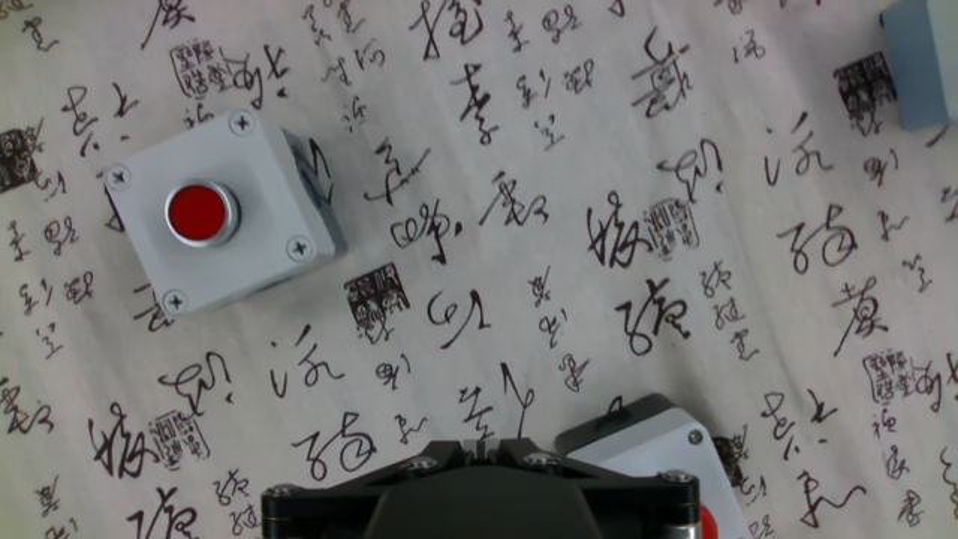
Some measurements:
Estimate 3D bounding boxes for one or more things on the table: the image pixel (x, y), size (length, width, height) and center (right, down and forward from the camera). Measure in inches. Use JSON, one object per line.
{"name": "white box with red button", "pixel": [226, 208], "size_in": [3.1, 3.0, 3.7], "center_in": [-4.6, -1.0, 13.2]}

